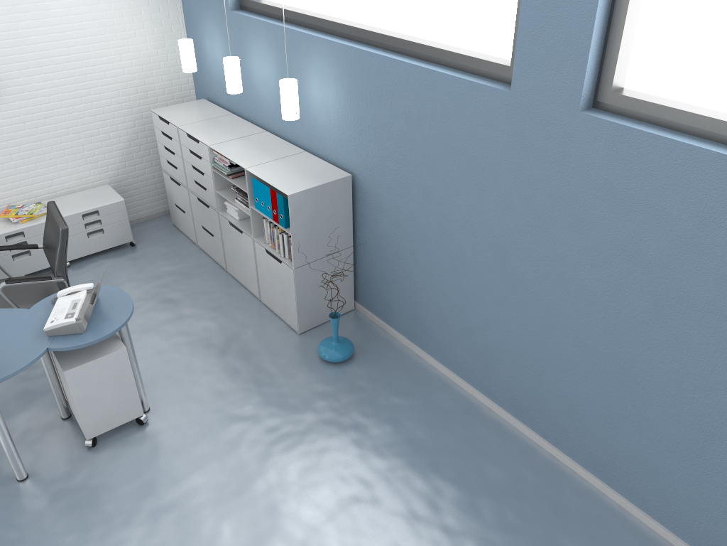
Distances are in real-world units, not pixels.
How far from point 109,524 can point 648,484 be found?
2.83 m

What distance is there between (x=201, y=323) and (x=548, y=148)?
9.77ft

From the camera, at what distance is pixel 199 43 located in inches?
223

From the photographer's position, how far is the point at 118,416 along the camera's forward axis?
12.5ft

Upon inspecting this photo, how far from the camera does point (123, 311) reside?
369 cm

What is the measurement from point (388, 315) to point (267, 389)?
106 centimetres

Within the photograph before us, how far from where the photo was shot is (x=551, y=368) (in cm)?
351

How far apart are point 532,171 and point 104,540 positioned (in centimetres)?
290

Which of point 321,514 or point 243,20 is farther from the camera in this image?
point 243,20

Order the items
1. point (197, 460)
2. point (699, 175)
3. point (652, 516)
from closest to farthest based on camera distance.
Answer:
1. point (699, 175)
2. point (652, 516)
3. point (197, 460)

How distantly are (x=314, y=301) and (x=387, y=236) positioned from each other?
77 centimetres

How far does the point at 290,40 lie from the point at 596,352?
296cm

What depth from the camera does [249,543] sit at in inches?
128

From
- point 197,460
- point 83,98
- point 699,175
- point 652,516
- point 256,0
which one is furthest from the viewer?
point 83,98

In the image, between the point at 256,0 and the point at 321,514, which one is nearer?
the point at 321,514

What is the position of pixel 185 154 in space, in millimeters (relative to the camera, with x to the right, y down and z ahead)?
(-1504, -999, 5323)

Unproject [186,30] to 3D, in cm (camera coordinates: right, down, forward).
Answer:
(-163, -223, 579)

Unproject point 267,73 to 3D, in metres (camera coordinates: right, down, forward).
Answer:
(-0.75, -1.55, 4.89)

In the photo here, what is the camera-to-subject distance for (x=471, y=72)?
338 cm

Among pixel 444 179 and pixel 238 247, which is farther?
pixel 238 247

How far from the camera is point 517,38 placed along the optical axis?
296 centimetres

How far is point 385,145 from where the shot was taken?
13.2ft

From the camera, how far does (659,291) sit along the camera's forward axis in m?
2.81
